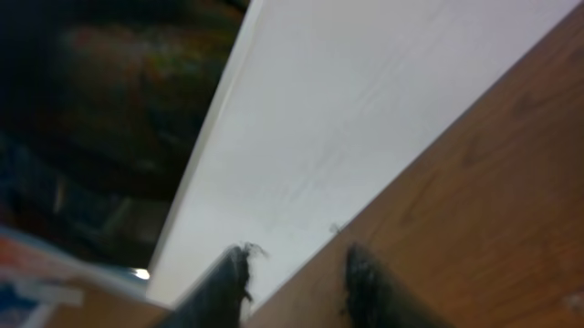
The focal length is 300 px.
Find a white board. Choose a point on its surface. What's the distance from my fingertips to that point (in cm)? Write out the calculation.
Where the fingertips would meet: pixel (288, 270), depth ≈ 9.5 cm
White board: pixel (356, 76), depth ≈ 46.7 cm
Forward = object depth − fingertip depth = 46.7 − 9.5 = 37.2 cm
Right of the fingertips ≈ 10.6 cm
Down from the fingertips ≈ -17.1 cm
Straight-line distance = √(forward² + right² + down²) = √(37.2² + 10.6² + (-17.1)²) = 42.3 cm
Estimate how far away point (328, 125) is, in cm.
52.8
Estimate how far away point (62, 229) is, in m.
1.031
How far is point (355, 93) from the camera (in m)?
0.484
